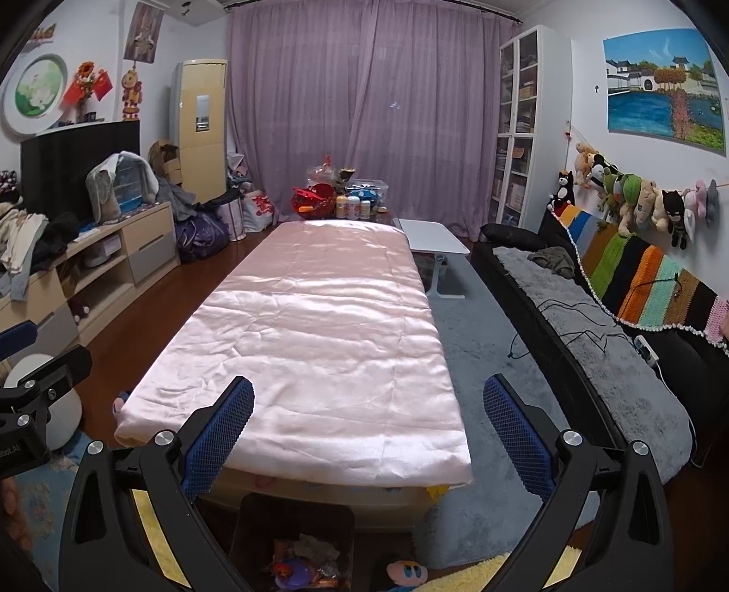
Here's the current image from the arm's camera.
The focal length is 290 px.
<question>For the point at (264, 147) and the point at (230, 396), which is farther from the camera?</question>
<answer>point at (264, 147)</answer>
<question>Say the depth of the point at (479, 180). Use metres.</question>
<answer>2.31</answer>
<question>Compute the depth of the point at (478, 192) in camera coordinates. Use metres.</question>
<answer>2.35</answer>
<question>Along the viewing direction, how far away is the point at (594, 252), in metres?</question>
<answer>1.19</answer>
